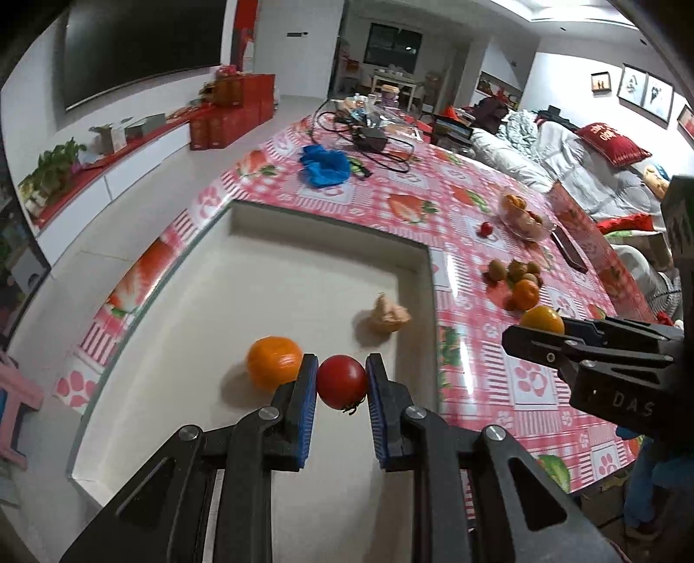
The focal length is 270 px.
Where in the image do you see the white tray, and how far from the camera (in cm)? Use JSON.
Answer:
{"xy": [303, 277], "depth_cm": 23.8}

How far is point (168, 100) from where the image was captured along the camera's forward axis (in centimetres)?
139.5

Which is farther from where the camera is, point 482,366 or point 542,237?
point 542,237

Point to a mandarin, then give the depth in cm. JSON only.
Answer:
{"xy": [273, 362], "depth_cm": 14.5}

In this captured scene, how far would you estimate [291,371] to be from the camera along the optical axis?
0.146 metres

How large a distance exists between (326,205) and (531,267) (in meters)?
0.294

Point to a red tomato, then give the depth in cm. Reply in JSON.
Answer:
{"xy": [341, 381], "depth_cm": 10.3}

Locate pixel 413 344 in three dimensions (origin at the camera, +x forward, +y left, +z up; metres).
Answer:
(0.209, -0.060, -0.040)

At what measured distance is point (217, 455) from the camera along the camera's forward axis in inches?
2.41

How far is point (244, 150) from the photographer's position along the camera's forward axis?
5.643ft

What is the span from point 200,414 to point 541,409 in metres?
0.286

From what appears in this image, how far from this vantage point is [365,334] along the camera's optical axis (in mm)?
208

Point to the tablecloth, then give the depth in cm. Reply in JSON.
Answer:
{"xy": [477, 390], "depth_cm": 19.0}

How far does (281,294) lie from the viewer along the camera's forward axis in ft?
0.725

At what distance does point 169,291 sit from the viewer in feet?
0.587

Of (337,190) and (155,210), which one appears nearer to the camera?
(337,190)

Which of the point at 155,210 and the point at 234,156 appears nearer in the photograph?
the point at 155,210

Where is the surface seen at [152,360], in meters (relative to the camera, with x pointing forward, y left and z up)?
(0.159, 0.140, -0.048)

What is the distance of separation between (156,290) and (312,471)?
0.166 metres

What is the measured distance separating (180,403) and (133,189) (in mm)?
1761

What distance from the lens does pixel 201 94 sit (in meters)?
1.663

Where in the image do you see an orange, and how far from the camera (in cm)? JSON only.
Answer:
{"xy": [541, 319], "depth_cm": 12.7}

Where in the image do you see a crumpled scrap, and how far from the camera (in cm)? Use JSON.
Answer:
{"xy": [387, 315], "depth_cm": 19.5}
